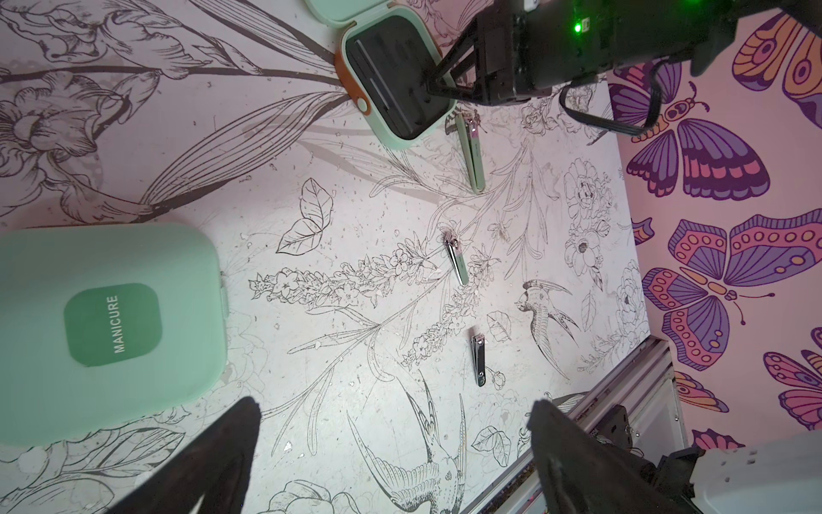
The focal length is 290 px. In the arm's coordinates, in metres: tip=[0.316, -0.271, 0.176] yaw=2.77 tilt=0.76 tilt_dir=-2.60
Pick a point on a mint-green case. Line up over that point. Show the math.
Mint-green case: at (112, 295)
Spot straight below the gripper: (297, 339)
Offset right in the image ≈ -0.108 m
Offset up in the image ≈ 0.036 m
Image right, in the arm's axes = (cos(yaw), sin(yaw)) = (cos(2.77), sin(2.77)) = (-0.932, 0.363)
Image up, in the arm's axes = (-sin(yaw), cos(yaw)) = (-0.363, -0.932)
Move = offset right · image right + offset up · image up = -0.108 · (-0.932, 0.363) + 0.036 · (-0.363, -0.932) = (0.088, -0.073) m
Goal = tip + move = (0.316, -0.271) + (0.088, -0.073) = (0.404, -0.344) m
Distance to move = √(0.088² + (-0.073)²) = 0.114 m
Lined up before the move (within 0.02 m)? 0.114 ≥ 0.02, so no
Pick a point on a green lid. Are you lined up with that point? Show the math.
Green lid: at (329, 16)
Spot straight below the gripper: (297, 339)
Offset right in the image ≈ 0.013 m
Offset up in the image ≈ 0.254 m
Image right, in the arm's axes = (cos(yaw), sin(yaw)) = (cos(2.77), sin(2.77)) = (-0.932, 0.363)
Image up, in the arm's axes = (-sin(yaw), cos(yaw)) = (-0.363, -0.932)
Move = offset right · image right + offset up · image up = 0.013 · (-0.932, 0.363) + 0.254 · (-0.363, -0.932) = (-0.104, -0.232) m
Goal = tip + move = (0.316, -0.271) + (-0.104, -0.232) = (0.212, -0.503) m
Distance to move = √((-0.104)² + (-0.232)²) = 0.254 m
Lined up (within 0.02 m)? 0.254 ≥ 0.02, so no
